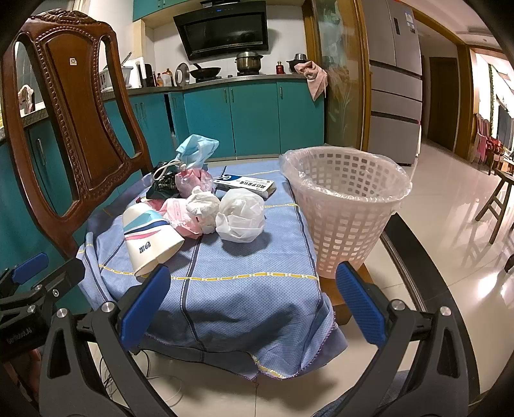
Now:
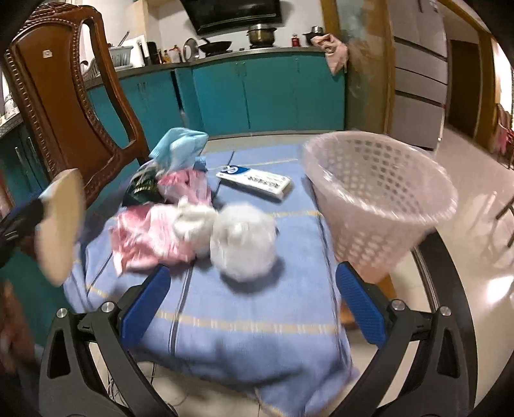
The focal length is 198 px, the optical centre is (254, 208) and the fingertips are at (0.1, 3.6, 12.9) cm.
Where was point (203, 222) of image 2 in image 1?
[211, 204]
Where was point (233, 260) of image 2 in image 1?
[235, 225]
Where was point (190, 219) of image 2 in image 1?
[202, 201]
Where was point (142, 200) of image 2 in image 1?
[159, 192]
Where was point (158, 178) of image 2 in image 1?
[178, 171]
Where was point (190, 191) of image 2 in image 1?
[201, 184]
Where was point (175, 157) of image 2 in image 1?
[201, 153]
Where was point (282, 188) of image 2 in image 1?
[267, 188]
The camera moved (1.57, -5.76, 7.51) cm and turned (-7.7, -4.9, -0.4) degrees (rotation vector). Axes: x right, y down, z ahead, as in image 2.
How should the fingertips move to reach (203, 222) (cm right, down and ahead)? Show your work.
In image 1: (211, 204)
Lens distortion: small
Corrected for the turn = (211, 204) rotated by (7.7, 4.9, 0.4) degrees = (228, 177)
Disparity in y = 177 - 222 = -45 px
Pixels from centre = 177 - 208 = -31 px
Depth = (focal length · move down - pixels from centre · move ahead) / disparity = (198 · (-5.76) - (-31) · 7.51) / (-45) = (-1140.48 - (-232.81)) / (-45) = -907.67 / (-45) = 20.2 cm
Right of the camera = (x - centre x) · depth / focal length = (203 - 254) · 20.2 / 198 = -5.2 cm
Down from the camera = (y - centre y) · depth / focal length = (222 - 208) · 20.2 / 198 = 1.4 cm
From the fingertips = (right, down, depth) - fingertips = (-5.2, 1.4, 20.2) - (0.1, 3.6, 12.9) = (-5.3, -2.2, 7.3) cm
Is that point where the fingertips would close? no
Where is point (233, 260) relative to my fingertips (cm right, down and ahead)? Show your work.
In image 1: (235, 225)
Lens distortion: small
Corrected for the turn = (235, 225) rotated by (7.7, 4.9, 0.4) degrees = (252, 198)
Disparity in y = 198 - 260 = -62 px
Pixels from centre = 198 - 208 = -10 px
Depth = (focal length · move down - pixels from centre · move ahead) / disparity = (198 · (-5.76) - (-10) · 7.51) / (-62) = (-1140.48 - (-75.1)) / (-62) = -1065.38 / (-62) = 17.2 cm
Right of the camera = (x - centre x) · depth / focal length = (233 - 254) · 17.2 / 198 = -1.8 cm
Down from the camera = (y - centre y) · depth / focal length = (260 - 208) · 17.2 / 198 = 4.5 cm
From the fingertips = (right, down, depth) - fingertips = (-1.8, 4.5, 17.2) - (0.1, 3.6, 12.9) = (-1.9, 0.9, 4.3) cm
Is that point where the fingertips would close? no
